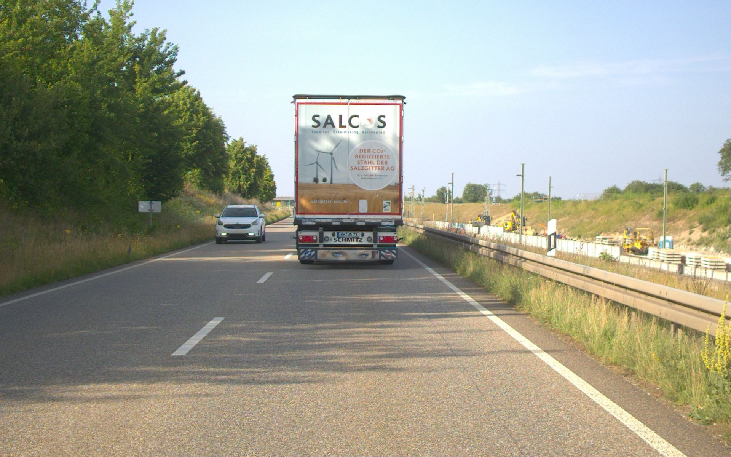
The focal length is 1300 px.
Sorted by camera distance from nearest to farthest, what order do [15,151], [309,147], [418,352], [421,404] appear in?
[421,404]
[418,352]
[309,147]
[15,151]

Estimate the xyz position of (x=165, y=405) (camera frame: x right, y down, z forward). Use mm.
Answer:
(-1517, 1387, 10031)

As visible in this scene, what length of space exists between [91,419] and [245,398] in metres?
1.50

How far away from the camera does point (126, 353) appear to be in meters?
13.5

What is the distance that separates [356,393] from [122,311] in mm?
8958

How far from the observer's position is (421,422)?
932 centimetres

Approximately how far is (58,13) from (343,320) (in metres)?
37.8

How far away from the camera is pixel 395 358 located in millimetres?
13095

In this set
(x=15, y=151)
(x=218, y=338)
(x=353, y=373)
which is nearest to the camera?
(x=353, y=373)

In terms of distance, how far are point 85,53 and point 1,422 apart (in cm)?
4491

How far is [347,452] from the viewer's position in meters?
8.16

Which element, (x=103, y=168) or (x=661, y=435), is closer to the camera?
(x=661, y=435)

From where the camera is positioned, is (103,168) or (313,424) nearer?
(313,424)

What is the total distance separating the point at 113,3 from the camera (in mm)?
55437

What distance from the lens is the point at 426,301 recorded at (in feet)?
68.7

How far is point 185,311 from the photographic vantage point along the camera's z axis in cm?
1879

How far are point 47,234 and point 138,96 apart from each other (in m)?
22.6

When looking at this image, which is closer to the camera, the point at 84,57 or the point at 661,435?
the point at 661,435

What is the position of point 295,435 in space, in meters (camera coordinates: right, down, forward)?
(-0.45, 1.41, 8.79)

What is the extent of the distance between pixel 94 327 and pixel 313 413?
7317mm

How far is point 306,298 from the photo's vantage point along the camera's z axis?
21415 mm

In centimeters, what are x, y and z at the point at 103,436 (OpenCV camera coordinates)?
(-172, 140, 863)

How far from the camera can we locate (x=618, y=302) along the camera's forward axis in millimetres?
14922
